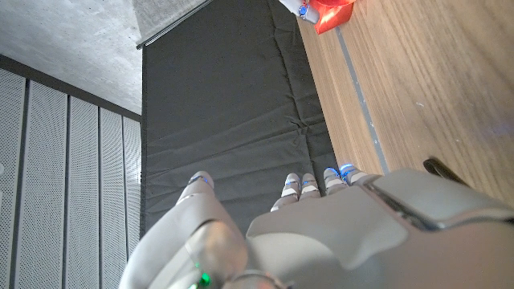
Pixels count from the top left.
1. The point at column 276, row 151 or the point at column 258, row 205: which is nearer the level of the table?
The point at column 276, row 151.
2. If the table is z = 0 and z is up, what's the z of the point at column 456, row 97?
0.0 centimeters.
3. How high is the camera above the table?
12.0 centimeters.
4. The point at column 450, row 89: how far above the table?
0.0 centimeters.
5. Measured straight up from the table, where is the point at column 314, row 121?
1.6 centimeters.
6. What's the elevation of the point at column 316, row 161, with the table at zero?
4.3 centimeters.
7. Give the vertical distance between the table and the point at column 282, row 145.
14.4 centimeters.
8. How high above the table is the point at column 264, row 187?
24.2 centimeters.
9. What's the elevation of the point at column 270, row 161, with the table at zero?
20.0 centimeters.
